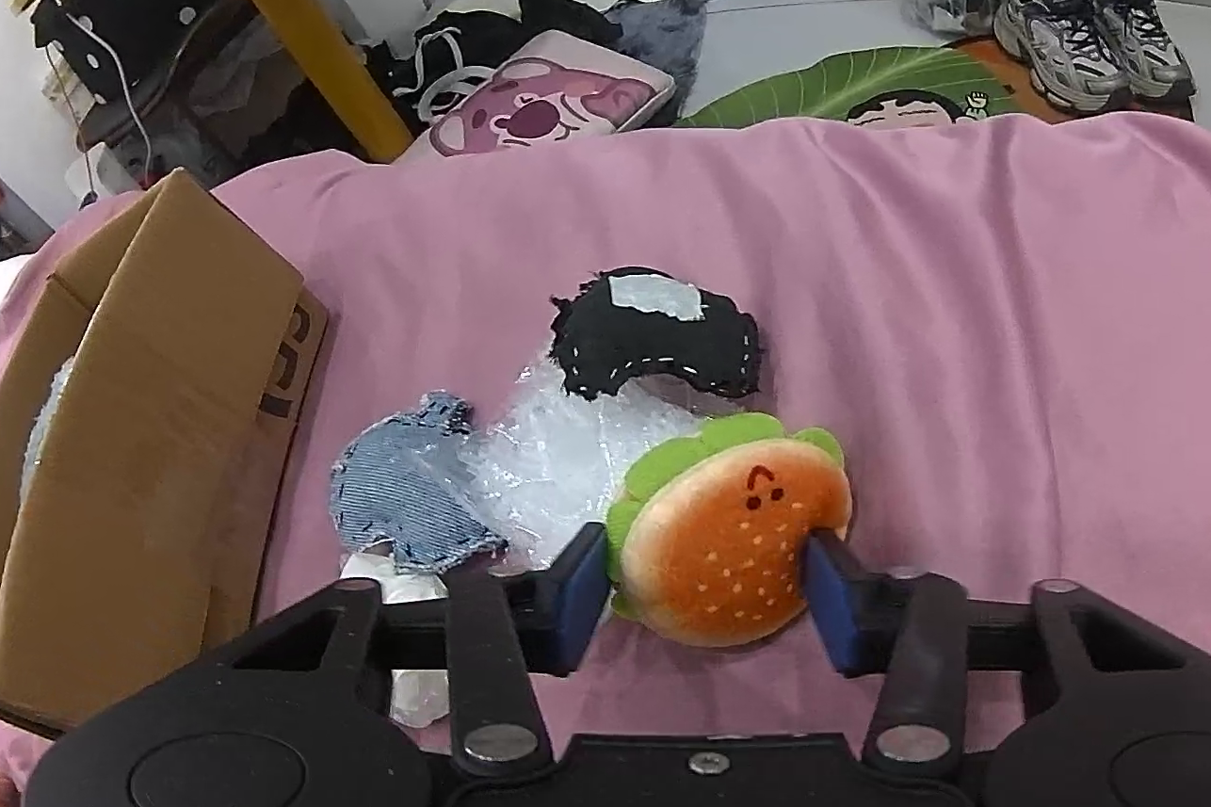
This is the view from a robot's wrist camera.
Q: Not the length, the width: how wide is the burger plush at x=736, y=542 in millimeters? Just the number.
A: 48
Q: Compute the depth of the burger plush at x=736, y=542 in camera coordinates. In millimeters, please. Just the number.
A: 130
